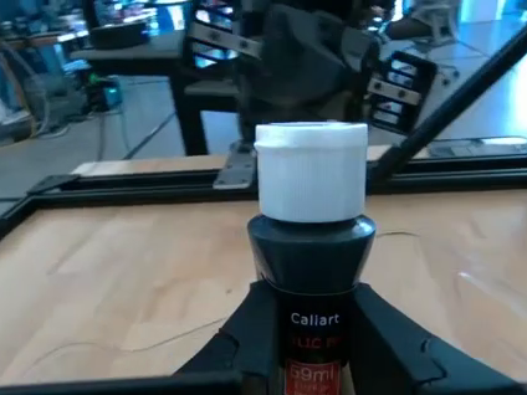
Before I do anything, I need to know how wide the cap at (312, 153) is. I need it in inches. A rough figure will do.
1in.
